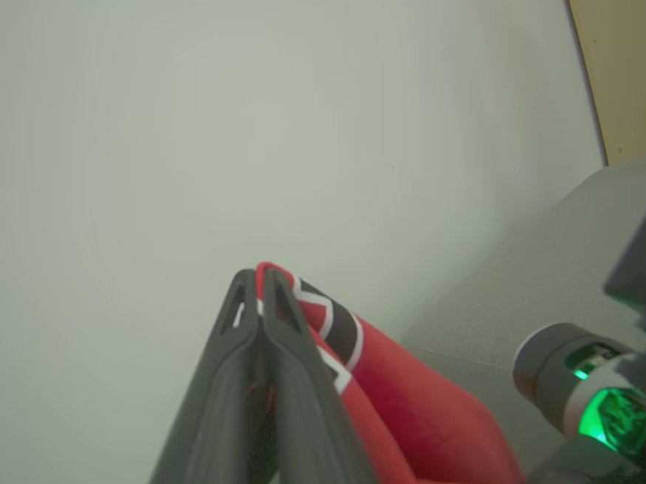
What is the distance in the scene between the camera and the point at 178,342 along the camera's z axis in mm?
618

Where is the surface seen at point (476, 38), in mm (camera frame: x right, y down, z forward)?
(486, -649, 1201)

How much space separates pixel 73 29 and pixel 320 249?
0.62 metres

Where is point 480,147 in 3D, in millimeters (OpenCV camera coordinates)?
(474, -289, 1176)

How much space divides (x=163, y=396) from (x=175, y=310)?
148 millimetres

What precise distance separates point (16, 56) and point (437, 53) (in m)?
1.03

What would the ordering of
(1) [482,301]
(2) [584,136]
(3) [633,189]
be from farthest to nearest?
(2) [584,136] → (3) [633,189] → (1) [482,301]

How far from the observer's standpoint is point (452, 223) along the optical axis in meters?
1.08

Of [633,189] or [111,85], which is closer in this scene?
[111,85]

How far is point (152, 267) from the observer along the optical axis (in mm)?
595

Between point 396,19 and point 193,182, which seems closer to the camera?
point 193,182

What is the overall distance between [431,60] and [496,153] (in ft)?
1.24

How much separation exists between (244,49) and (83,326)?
1.962 feet

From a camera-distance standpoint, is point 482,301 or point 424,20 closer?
point 482,301

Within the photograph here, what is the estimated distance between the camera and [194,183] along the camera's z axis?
25.24 inches

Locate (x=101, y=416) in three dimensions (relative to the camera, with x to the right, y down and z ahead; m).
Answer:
(-0.355, 0.284, 0.539)

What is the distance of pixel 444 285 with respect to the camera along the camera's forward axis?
41.29 inches

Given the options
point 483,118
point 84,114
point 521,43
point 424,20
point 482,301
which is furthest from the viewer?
point 521,43

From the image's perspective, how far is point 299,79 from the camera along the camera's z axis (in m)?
0.78

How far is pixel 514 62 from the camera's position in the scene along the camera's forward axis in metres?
1.33

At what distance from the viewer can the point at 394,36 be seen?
96.9 cm

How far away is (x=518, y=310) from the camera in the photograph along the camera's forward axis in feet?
1.98

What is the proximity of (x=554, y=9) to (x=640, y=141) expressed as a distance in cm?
63.0
